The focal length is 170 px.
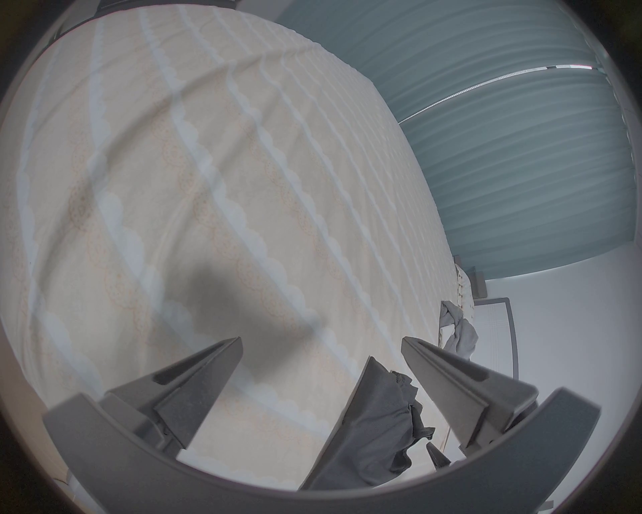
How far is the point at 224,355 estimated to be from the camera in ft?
0.237

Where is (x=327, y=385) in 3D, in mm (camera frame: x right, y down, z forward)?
(7, 130, 151)

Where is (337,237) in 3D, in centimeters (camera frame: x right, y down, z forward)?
(2.1, -2.3, 20.3)

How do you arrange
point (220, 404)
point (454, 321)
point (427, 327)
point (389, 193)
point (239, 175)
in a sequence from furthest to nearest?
point (454, 321)
point (427, 327)
point (389, 193)
point (239, 175)
point (220, 404)

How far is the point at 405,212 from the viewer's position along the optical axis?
0.414 meters

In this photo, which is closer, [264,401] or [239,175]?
[264,401]

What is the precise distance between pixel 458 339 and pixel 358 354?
1.759 ft

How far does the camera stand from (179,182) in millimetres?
95

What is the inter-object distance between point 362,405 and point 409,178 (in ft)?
2.226

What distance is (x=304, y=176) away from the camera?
0.183m

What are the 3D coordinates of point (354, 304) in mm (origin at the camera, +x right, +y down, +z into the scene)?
(41, 56, 202)

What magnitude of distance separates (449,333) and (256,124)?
28.55 inches

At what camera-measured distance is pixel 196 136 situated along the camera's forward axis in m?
0.104

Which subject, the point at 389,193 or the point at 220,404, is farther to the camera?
the point at 389,193

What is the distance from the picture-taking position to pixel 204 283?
0.101m

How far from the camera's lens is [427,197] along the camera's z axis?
0.800 meters

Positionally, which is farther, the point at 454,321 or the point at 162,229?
the point at 454,321

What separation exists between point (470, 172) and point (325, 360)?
5.137 feet

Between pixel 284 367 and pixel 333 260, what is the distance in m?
0.116

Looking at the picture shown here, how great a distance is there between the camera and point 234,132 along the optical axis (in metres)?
0.129

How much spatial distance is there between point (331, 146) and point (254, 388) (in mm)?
301

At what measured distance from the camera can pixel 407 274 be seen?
0.339 meters

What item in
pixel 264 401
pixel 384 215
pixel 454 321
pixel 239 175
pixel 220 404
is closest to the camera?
pixel 220 404
